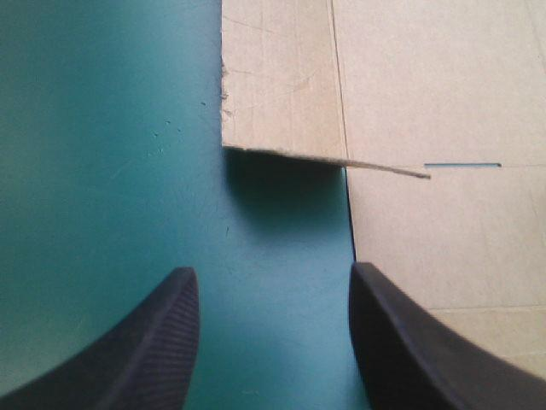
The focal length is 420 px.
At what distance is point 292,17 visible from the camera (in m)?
0.329

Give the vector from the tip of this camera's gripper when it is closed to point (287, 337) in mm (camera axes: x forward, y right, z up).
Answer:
(141, 9, -64)

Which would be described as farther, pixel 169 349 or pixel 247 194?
pixel 247 194

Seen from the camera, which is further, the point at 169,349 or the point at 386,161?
the point at 386,161

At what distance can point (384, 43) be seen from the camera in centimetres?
33.9

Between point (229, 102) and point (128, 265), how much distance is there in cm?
12.4

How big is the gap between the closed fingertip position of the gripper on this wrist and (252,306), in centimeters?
15.4

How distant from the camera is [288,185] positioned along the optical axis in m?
0.294

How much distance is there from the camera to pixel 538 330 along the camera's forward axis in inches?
10.76

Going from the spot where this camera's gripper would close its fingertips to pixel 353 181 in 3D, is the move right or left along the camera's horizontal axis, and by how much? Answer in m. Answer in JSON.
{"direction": "right", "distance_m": 0.058}

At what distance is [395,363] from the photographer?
83 mm

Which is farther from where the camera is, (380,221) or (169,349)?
(380,221)

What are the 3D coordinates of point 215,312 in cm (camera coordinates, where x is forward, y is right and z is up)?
(26.4, -3.4, -8.0)

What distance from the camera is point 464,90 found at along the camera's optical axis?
0.330 meters

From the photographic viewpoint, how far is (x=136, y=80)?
12.31 inches

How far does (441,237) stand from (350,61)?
5.87 inches

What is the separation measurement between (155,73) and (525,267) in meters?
0.293

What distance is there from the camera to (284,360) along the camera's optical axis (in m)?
0.257

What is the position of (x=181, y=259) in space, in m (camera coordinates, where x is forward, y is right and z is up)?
(0.273, -0.057, -0.049)

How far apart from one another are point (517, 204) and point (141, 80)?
0.936ft

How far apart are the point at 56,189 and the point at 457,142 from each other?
0.933 feet

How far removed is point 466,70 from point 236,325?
26.0cm

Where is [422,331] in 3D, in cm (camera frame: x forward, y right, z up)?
(8.1, 2.9, -2.8)

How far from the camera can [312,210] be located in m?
0.290

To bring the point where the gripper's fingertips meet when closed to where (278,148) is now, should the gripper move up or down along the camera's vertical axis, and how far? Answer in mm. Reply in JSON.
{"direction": "up", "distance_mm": 55}
